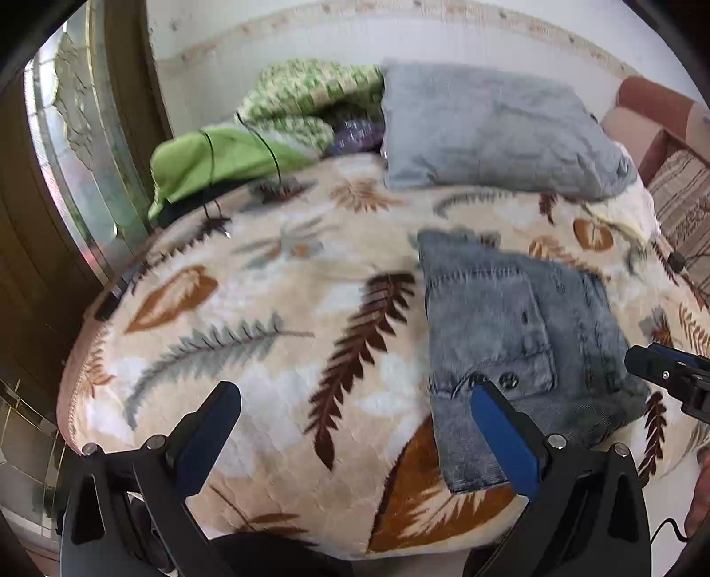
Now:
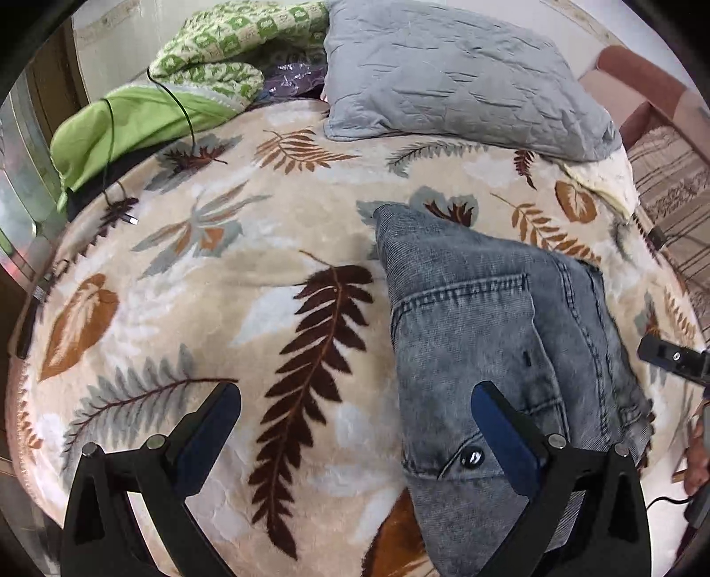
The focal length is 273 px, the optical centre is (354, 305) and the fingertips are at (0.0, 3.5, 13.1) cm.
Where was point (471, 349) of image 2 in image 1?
[477, 306]
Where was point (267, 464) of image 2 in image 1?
[326, 389]
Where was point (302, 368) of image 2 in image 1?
[361, 329]
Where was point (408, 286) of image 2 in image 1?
[434, 271]
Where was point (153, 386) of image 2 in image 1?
[244, 337]
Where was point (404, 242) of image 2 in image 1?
[434, 248]
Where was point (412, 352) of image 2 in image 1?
[435, 309]
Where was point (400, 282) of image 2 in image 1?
[429, 270]
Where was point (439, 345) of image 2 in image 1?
[454, 303]
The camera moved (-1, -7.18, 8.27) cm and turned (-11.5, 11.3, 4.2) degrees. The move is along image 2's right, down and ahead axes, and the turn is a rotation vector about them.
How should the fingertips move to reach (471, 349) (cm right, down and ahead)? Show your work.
In image 1: (477, 306)
Lens distortion: small
Without the rotation = (477, 306) rotated by (11.5, -11.3, -4.2) degrees = (416, 245)
Shift in y = 245 - 349 = -104 px
Pixels from centre = 245 - 305 = -60 px
Depth = (focal length × move down - pixels from centre × move ahead) / shift = (273 × (-7.18) - (-60) × 8.27) / (-104) = (-1960.14 - (-496.2)) / (-104) = -1463.94 / (-104) = 14.1 cm
Right of the camera ≈ 6.5 cm
Down from the camera ≈ 2.4 cm
From the fingertips = (right, down, depth) - fingertips = (6.5, 2.4, 14.1) - (0.0, 3.5, 13.1) = (6.5, -1.1, 1.0) cm
Would closing now pinch that exact spot? no
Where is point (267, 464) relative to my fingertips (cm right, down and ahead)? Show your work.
In image 1: (326, 389)
Lens distortion: too large to triangulate
Estimated depth ≈ 14.5 cm
Right of the camera ≈ -5.5 cm
Down from the camera ≈ 10.1 cm
From the fingertips = (right, down, depth) - fingertips = (-5.5, 10.1, 14.5) - (0.0, 3.5, 13.1) = (-5.5, 6.6, 1.4) cm
Would closing now pinch that exact spot? no
